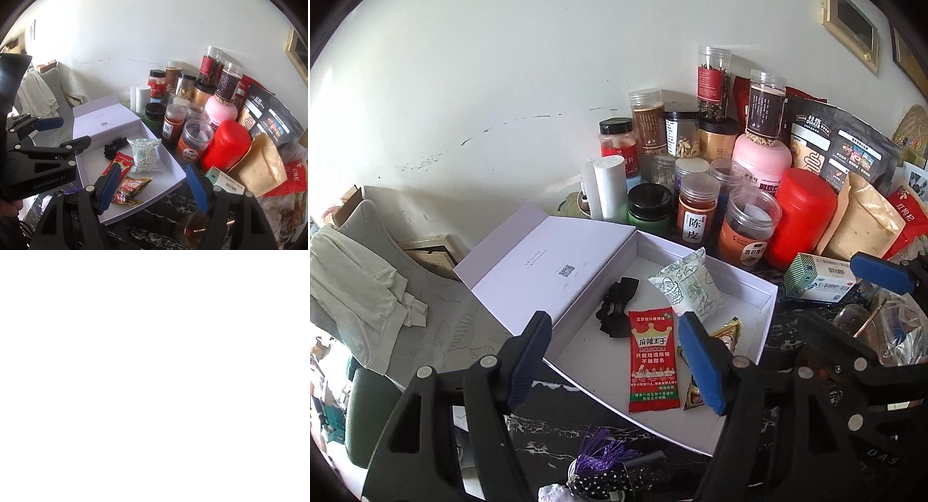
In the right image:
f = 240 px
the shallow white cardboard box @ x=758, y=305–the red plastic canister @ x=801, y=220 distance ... 13.9 centimetres
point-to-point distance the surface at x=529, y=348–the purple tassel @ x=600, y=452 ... 21.1 centimetres
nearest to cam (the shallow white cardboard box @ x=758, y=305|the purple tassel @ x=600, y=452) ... The purple tassel
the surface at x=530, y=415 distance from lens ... 23.2 centimetres
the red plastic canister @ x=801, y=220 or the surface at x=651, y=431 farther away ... The red plastic canister @ x=801, y=220
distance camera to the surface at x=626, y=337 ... 29.6 centimetres
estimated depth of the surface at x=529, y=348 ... 8.4 centimetres
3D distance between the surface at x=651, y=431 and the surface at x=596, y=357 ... 12.9 centimetres
